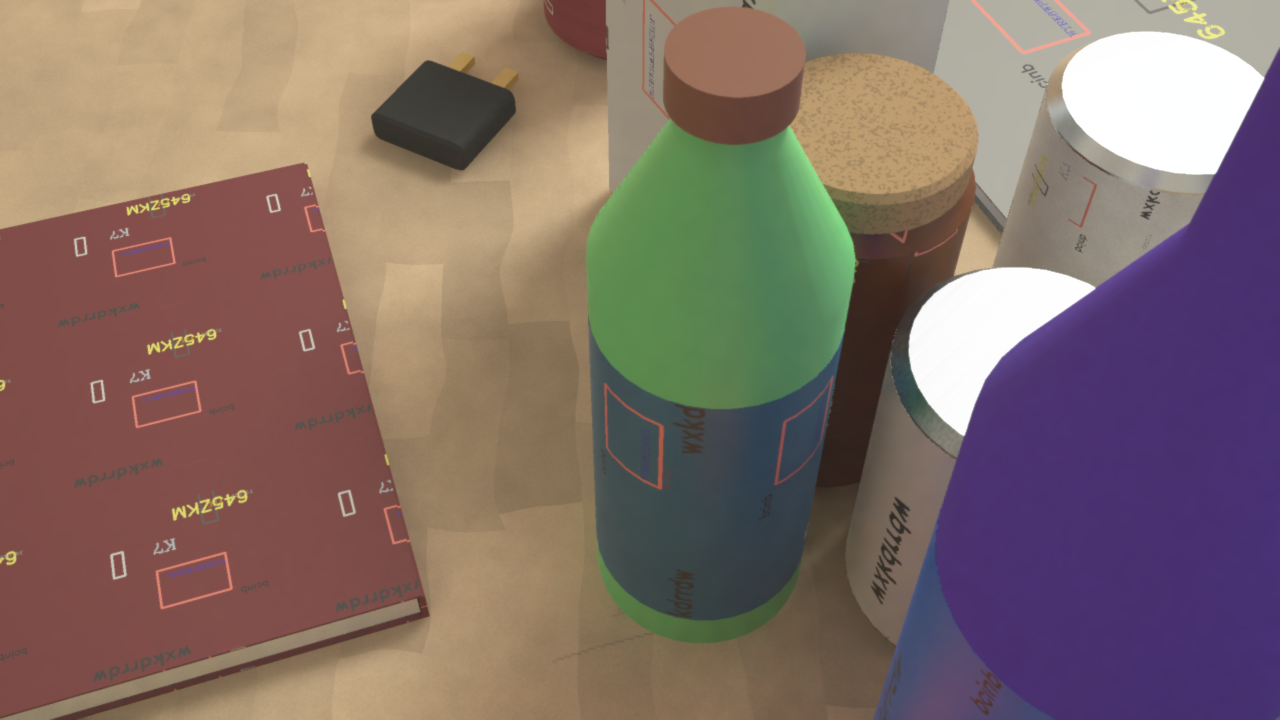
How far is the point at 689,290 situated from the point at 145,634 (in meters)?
0.214

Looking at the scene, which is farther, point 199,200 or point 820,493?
point 199,200

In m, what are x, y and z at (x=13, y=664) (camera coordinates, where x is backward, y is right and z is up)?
(-0.410, -0.186, -0.090)

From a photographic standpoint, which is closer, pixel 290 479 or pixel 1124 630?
pixel 1124 630

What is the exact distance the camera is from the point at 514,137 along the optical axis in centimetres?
57.6

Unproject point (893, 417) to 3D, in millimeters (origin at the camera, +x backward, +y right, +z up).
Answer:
(-367, 67, -15)

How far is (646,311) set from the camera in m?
0.321

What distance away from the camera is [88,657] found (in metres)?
0.412

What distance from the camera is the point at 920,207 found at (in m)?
0.366

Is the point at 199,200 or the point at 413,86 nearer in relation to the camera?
the point at 199,200

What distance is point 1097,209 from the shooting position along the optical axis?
0.423 metres

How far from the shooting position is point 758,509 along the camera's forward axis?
375 mm

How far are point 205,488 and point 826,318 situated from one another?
22.8cm

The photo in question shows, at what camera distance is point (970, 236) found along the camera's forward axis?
54.1 centimetres

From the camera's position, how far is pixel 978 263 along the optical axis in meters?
0.532

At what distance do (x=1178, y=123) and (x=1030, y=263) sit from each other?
0.217 ft

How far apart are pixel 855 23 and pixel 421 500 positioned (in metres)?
0.208
